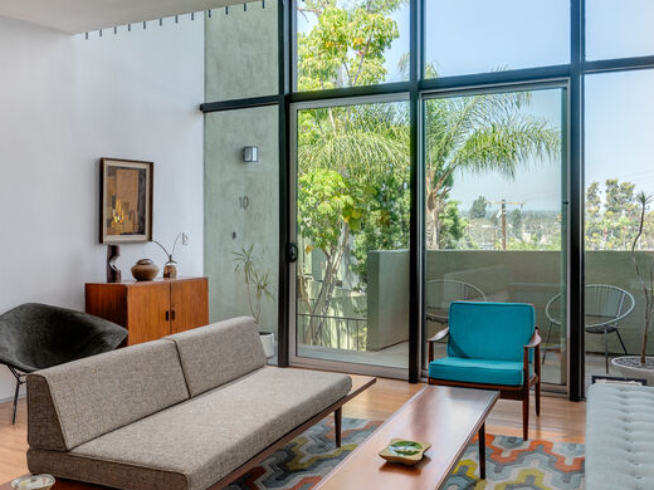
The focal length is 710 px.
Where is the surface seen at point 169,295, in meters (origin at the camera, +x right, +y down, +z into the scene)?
(-1.36, 0.43, 6.00)

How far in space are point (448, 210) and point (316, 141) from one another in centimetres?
141

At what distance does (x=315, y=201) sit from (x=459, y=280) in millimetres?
1511

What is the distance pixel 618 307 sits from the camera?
539 centimetres

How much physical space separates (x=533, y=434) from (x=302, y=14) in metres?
4.10

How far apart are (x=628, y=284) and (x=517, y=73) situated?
180cm

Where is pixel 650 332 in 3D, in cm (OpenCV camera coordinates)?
(234, 63, 533)

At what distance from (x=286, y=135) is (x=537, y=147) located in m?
2.25

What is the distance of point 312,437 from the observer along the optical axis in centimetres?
442

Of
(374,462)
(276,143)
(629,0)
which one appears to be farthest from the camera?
(276,143)

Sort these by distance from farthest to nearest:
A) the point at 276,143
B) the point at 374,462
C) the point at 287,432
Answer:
the point at 276,143 > the point at 287,432 > the point at 374,462

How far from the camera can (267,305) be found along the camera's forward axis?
6758 millimetres

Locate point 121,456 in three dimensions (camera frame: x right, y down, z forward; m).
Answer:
(-0.81, 0.83, 2.78)

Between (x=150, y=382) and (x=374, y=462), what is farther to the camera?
(x=150, y=382)

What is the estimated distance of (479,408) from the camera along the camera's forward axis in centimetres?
374

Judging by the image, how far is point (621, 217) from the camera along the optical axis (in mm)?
5327

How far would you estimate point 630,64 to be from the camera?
5.25m

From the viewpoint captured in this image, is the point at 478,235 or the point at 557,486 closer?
the point at 557,486

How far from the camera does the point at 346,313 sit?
6.36 m

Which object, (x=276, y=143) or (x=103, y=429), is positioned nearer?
(x=103, y=429)

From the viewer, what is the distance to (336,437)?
4.30m

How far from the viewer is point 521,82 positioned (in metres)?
5.60

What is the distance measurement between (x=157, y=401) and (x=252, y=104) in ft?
12.5
